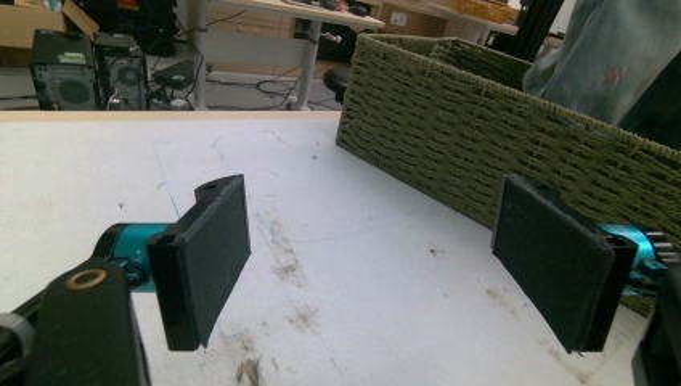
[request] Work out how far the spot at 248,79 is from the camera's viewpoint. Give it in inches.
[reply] Roughly 95.4 inches.
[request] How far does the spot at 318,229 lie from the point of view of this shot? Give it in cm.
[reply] I'd say 27.1 centimeters.
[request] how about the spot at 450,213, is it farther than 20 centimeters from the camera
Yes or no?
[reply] Yes.
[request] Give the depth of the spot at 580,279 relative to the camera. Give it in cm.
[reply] It's 7.3 centimeters away.
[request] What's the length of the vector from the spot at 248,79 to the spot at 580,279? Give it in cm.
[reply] It's about 258.1 centimeters.
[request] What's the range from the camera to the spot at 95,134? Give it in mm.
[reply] Looks like 309 millimeters.
